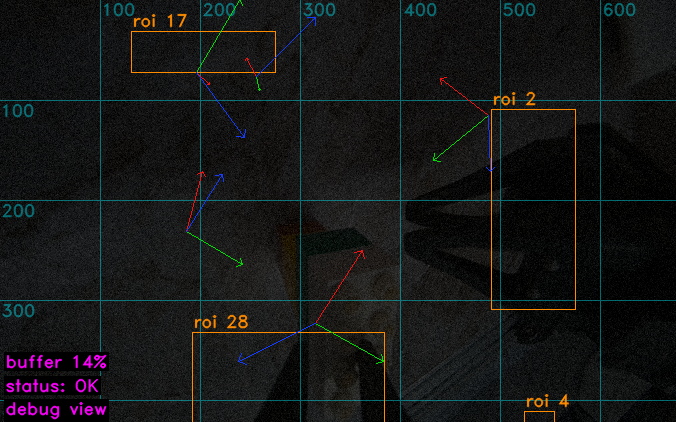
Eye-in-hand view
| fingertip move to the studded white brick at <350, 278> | right 6 mm, then up 32 mm, then forward 4 mm |
